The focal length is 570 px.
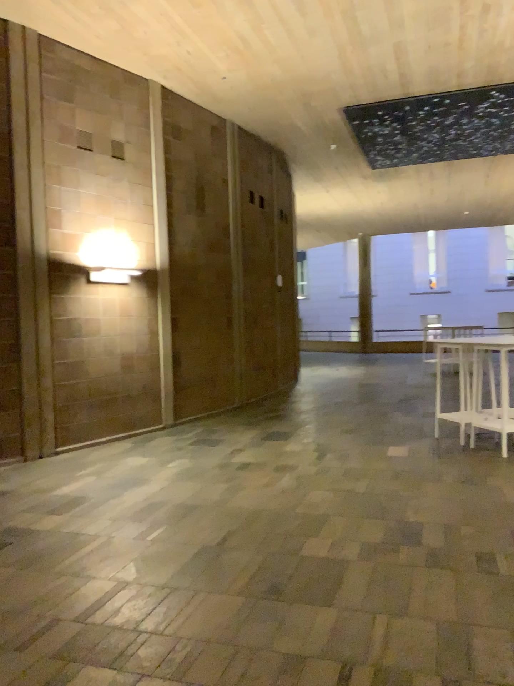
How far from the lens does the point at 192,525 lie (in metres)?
4.06

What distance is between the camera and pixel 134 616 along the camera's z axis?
285 cm

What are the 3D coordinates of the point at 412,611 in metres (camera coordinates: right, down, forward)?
(0.77, 1.35, 2.81)

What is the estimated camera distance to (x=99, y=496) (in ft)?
15.8

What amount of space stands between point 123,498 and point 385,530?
2.15m

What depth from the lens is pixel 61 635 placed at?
8.87ft

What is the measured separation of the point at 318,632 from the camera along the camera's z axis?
2646 millimetres

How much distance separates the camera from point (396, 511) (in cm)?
419

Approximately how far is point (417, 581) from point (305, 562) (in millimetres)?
652

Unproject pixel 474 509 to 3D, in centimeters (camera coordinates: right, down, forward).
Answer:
(160, 127, 419)

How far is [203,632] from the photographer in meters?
2.68

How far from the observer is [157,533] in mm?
3926

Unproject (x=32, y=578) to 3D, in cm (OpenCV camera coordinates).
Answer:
(-130, 142, 333)

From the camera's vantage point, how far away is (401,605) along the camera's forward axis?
2859 mm
